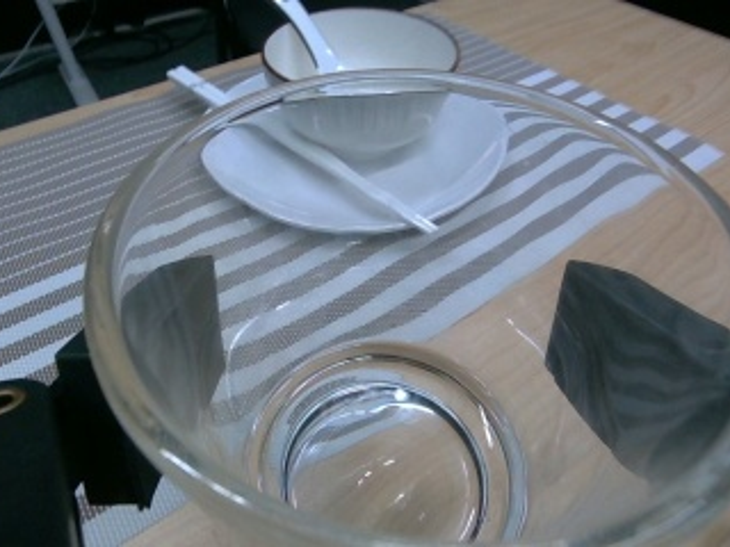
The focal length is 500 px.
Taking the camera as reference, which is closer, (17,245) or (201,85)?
(17,245)

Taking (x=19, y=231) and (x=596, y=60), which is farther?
(x=596, y=60)

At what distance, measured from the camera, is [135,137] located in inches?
13.59

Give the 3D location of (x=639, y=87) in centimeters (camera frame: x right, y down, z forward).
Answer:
(22.0, -14.9, 40.5)

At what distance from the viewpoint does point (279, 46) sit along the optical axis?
293 millimetres

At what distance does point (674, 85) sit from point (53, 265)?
0.468 m

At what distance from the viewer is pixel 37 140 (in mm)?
342

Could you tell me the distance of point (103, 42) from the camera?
1745mm

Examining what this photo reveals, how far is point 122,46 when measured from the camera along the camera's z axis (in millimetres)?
1725

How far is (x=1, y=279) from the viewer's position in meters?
0.256

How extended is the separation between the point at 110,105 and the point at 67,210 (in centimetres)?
12.4

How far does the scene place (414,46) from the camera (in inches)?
11.99

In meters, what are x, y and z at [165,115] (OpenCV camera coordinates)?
(-0.151, -0.120, 0.365)

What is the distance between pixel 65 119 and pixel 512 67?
36.3 cm

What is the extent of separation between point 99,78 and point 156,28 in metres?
0.379

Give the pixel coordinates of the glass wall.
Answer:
(427,343)

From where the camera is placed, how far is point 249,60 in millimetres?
426

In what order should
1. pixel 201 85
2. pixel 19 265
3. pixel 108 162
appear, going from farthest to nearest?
pixel 201 85 → pixel 108 162 → pixel 19 265
